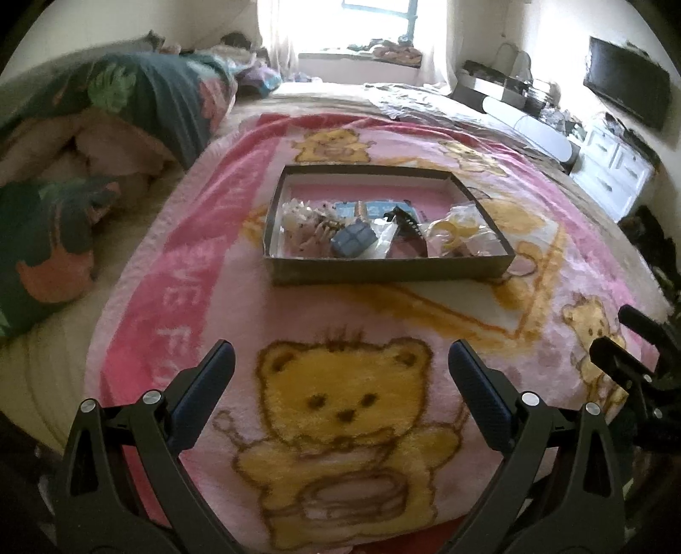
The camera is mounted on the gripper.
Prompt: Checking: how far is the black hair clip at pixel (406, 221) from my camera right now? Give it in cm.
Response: Depth: 32.6 cm.

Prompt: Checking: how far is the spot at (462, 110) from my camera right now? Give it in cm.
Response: Depth: 117.9 cm.

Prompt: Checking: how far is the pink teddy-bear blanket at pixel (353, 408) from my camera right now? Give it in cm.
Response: Depth: 18.7 cm.

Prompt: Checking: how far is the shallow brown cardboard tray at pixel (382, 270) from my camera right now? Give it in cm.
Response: Depth: 26.9 cm.

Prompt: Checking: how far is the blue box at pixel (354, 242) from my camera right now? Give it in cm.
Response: Depth: 27.7 cm.

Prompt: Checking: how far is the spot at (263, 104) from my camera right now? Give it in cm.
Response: Depth: 91.7 cm.

